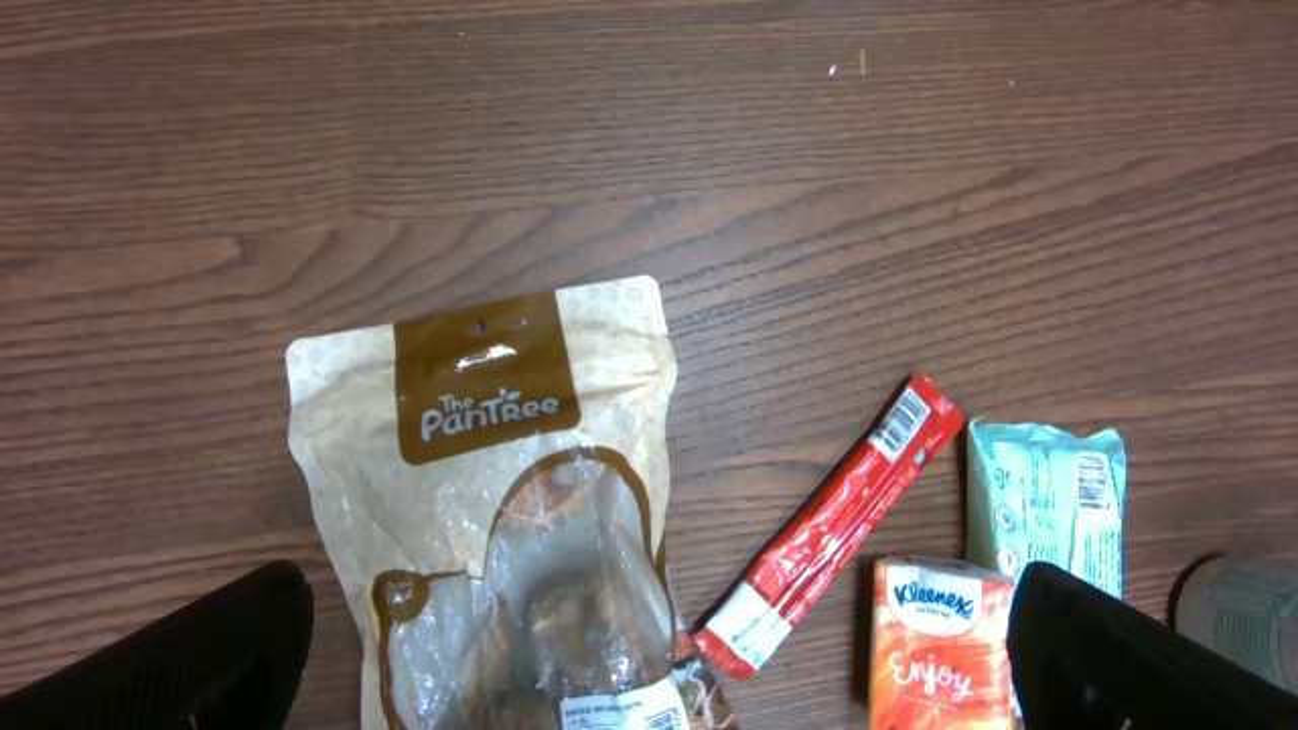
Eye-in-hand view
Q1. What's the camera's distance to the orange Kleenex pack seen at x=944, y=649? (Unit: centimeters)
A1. 26.5 cm

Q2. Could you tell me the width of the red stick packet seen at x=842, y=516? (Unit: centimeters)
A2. 3.1 cm

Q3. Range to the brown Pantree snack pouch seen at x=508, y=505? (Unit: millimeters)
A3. 255 mm

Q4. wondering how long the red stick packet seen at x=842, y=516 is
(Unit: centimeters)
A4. 16.0 cm

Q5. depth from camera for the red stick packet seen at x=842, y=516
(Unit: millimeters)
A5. 291 mm

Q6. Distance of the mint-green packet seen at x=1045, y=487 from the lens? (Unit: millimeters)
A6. 295 mm

